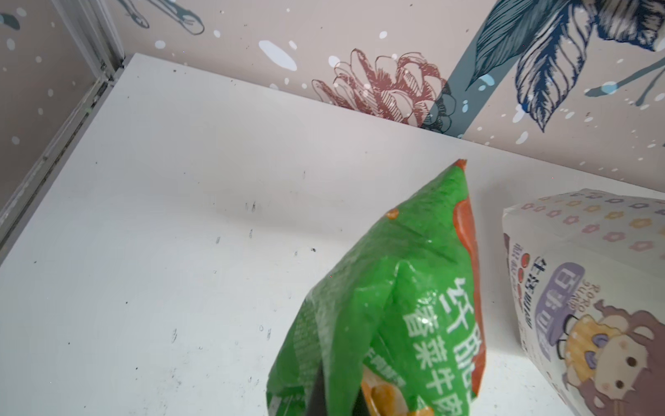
### Estimate how far from the lens the surface at (606, 280) is. Roughly is fine. Reply in plain English.
Depth: 22 cm.

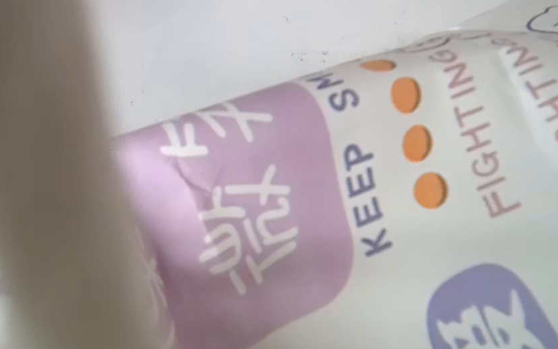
### Estimate how far from the lens the surface at (462, 185) is. Roughly is fine. Reply in plain English.
Depth: 13 cm.

